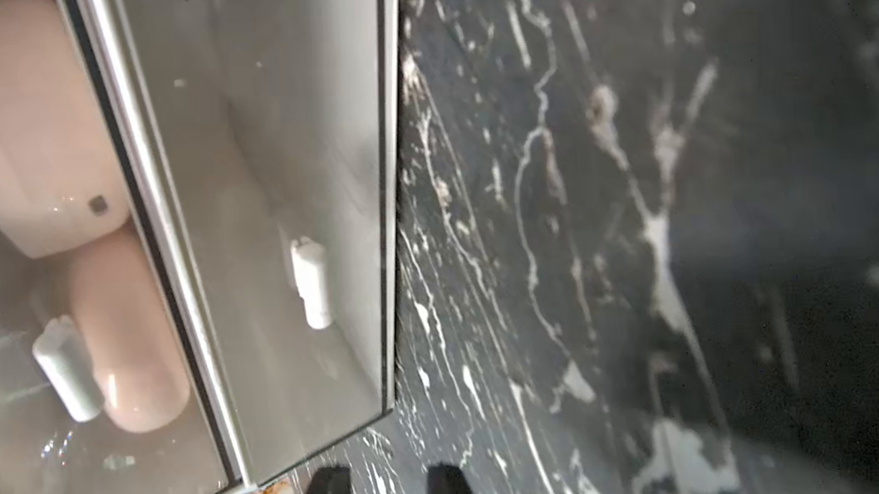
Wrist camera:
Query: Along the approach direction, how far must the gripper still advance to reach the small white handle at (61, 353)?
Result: 1.5 centimetres
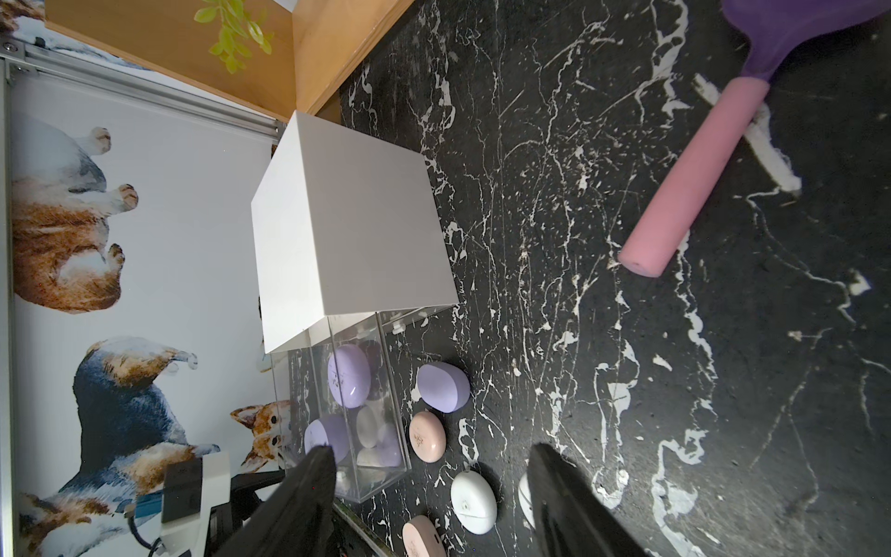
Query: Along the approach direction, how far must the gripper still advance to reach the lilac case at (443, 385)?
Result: 17.1 centimetres
